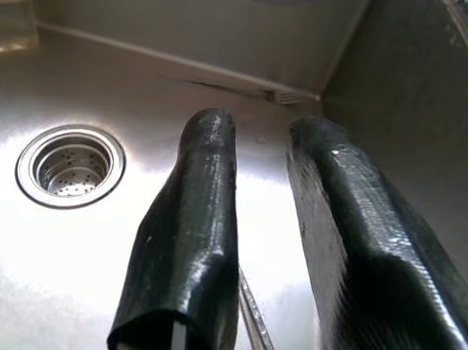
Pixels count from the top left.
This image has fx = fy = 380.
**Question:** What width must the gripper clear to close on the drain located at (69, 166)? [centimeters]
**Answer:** The drain located at (69, 166): about 10.8 cm.

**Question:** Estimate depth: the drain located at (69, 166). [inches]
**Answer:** Around 16.4 in.

